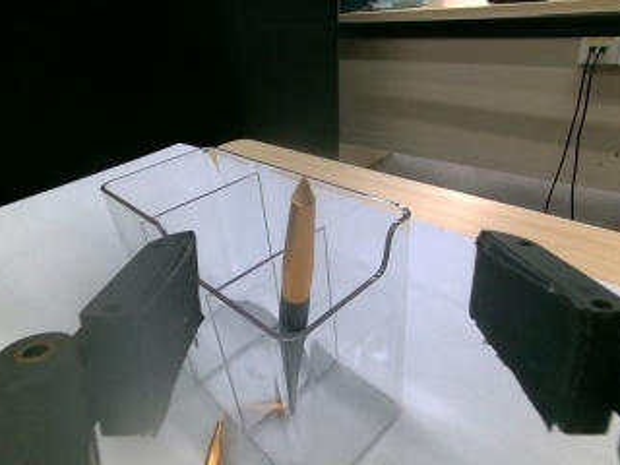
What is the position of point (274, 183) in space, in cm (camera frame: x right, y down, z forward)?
(-1.6, -2.2, 19.1)

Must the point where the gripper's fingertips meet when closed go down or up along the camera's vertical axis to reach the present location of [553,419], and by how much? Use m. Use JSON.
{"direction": "down", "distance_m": 0.025}

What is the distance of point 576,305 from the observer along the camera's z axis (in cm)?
6.6

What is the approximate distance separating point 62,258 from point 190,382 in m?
0.188

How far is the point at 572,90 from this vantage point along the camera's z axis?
3.798 ft

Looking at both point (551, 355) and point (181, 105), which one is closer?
point (551, 355)

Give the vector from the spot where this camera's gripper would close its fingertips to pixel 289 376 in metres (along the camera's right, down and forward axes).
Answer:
(-0.012, 0.034, 0.010)

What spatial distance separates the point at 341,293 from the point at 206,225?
0.217 ft

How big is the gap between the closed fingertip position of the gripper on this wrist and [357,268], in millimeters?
58

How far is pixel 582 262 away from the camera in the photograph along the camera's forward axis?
0.297m

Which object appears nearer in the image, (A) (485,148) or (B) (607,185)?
(B) (607,185)

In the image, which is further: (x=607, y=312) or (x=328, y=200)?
(x=328, y=200)

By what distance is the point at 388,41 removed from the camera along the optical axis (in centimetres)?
142.0

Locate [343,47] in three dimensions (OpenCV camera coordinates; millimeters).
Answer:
(123, -674, 1531)

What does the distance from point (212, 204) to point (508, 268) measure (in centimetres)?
12.8

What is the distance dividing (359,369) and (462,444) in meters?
0.066

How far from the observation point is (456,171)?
1520 mm

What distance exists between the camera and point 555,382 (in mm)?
73

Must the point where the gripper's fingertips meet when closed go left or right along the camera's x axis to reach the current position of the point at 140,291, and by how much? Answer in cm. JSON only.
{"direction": "left", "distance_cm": 3.4}

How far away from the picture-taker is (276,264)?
16.2 cm

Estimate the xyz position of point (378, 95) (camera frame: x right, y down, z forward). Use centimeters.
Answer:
(24.9, -49.7, 153.5)

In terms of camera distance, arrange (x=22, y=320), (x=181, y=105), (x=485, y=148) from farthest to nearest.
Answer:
(x=485, y=148) → (x=181, y=105) → (x=22, y=320)

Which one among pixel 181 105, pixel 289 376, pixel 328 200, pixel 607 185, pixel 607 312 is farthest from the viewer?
pixel 607 185

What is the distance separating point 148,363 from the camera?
0.068 meters

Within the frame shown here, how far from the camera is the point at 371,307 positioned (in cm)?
13.4

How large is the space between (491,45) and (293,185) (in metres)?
1.291
